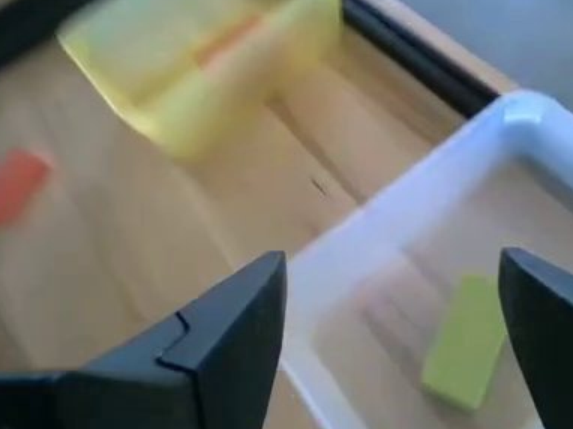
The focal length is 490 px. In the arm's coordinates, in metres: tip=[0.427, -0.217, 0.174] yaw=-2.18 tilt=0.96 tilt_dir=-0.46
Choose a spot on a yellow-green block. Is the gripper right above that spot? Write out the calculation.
Yellow-green block: pixel (464, 351)
Spot straight below the gripper: (435, 397)
Offset right in the image ≈ 0.016 m
Offset up in the image ≈ 0.019 m
Image right, in the arm's axes = (cos(yaw), sin(yaw)) = (cos(-2.18), sin(-2.18)) = (-0.572, -0.820)
Image up, in the arm's axes = (-sin(yaw), cos(yaw)) = (0.820, -0.572)
Move = offset right × image right + offset up × image up = 0.016 × (-0.572, -0.820) + 0.019 × (0.820, -0.572) = (0.006, -0.024) m
Goal = tip + move = (0.427, -0.217) + (0.006, -0.024) = (0.433, -0.241) m
Length of the move = √(0.006² + (-0.024)²) = 0.025 m
Lined up (within 0.02 m)? 0.025 ≥ 0.02, so no
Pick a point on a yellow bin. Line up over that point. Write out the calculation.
Yellow bin: pixel (207, 32)
Spot straight below the gripper: (435, 397)
Offset right in the image ≈ -0.174 m
Offset up in the image ≈ 0.308 m
Image right, in the arm's axes = (cos(yaw), sin(yaw)) = (cos(-2.18), sin(-2.18)) = (-0.572, -0.820)
Image up, in the arm's axes = (-sin(yaw), cos(yaw)) = (0.820, -0.572)
Move = offset right × image right + offset up × image up = -0.174 × (-0.572, -0.820) + 0.308 × (0.820, -0.572) = (0.352, -0.033) m
Goal = tip + move = (0.427, -0.217) + (0.352, -0.033) = (0.779, -0.250) m
Length of the move = √(0.352² + (-0.033)²) = 0.354 m
Lined up before moving (within 0.02 m)? 0.354 ≥ 0.02, so no
